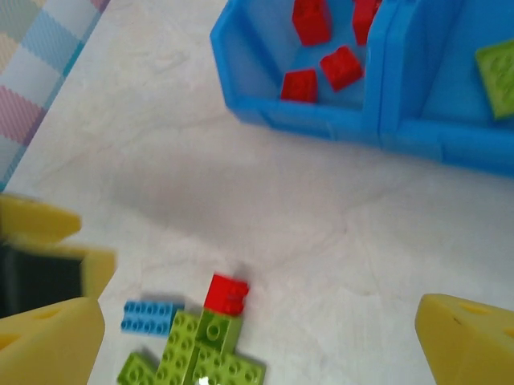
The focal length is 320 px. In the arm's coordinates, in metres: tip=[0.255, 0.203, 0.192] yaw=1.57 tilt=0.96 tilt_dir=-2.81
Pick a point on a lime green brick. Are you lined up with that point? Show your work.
Lime green brick: pixel (495, 59)
Spot straight below the gripper: (358, 326)
Error right in the picture ≈ 0.138 m
Error up in the picture ≈ 0.195 m
Picture right, in the arm's axes = (cos(yaw), sin(yaw)) = (cos(1.57), sin(1.57)) = (0.001, 1.000)
Picture up, in the arm's axes = (-sin(yaw), cos(yaw)) = (-1.000, 0.001)
Move = error right × picture right + error up × picture up = 0.138 × (0.001, 1.000) + 0.195 × (-1.000, 0.001) = (-0.195, 0.138) m
New position = tip + move = (0.255, 0.203) + (-0.195, 0.138) = (0.060, 0.341) m
Length of the move = √((-0.195)² + 0.138²) = 0.239 m
Lined up (within 0.02 m)? 0.239 ≥ 0.02, so no
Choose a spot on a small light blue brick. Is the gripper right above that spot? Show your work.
Small light blue brick: pixel (145, 317)
Spot straight below the gripper: (358, 326)
Error right in the picture ≈ -0.203 m
Error up in the picture ≈ 0.012 m
Picture right, in the arm's axes = (cos(yaw), sin(yaw)) = (cos(1.57), sin(1.57)) = (0.001, 1.000)
Picture up, in the arm's axes = (-sin(yaw), cos(yaw)) = (-1.000, 0.001)
Move = error right × picture right + error up × picture up = -0.203 × (0.001, 1.000) + 0.012 × (-1.000, 0.001) = (-0.012, -0.203) m
New position = tip + move = (0.255, 0.203) + (-0.012, -0.203) = (0.243, 0.000) m
Length of the move = √((-0.012)² + (-0.203)²) = 0.203 m
Lined up (within 0.02 m)? 0.203 ≥ 0.02, so no
